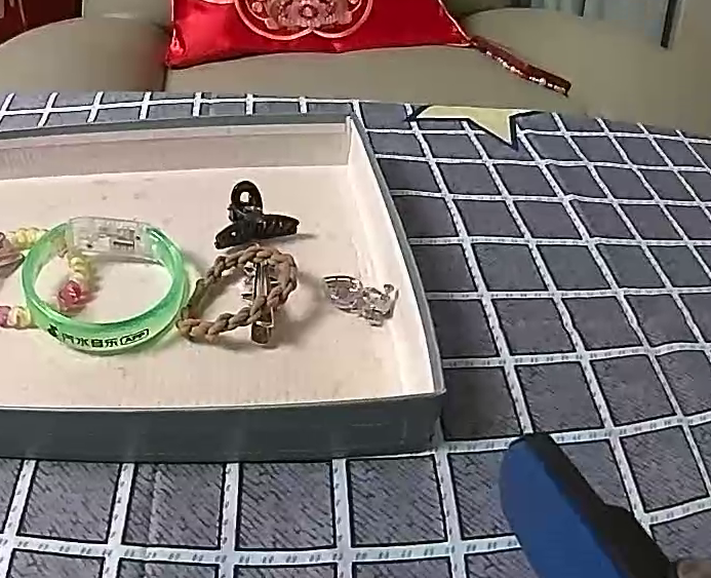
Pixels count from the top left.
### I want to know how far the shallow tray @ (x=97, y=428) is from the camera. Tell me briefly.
The shallow tray @ (x=97, y=428) sits about 7.9 inches away.

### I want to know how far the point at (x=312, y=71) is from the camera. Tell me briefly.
The point at (x=312, y=71) sits about 28.9 inches away.

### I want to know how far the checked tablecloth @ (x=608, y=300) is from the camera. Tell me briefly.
The checked tablecloth @ (x=608, y=300) sits about 12.4 inches away.

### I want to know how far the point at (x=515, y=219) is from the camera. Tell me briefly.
The point at (x=515, y=219) sits about 14.3 inches away.

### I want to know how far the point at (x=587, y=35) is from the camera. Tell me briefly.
The point at (x=587, y=35) sits about 32.9 inches away.

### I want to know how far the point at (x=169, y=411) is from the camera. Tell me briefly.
The point at (x=169, y=411) sits about 7.8 inches away.

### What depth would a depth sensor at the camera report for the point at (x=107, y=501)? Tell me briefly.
Approximately 8.1 inches.

